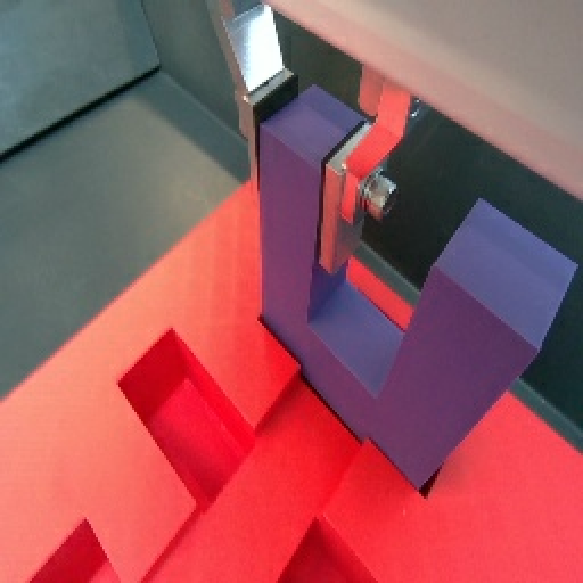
What's the camera's distance to point (174,461), in mm? Format: JSON
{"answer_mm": 201}
quick check: point (554,80) or point (397,313) closer to cam? Format: JSON
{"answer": "point (554,80)"}
Point (310,502) is how far from the camera, in mm? Format: JSON
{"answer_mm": 162}
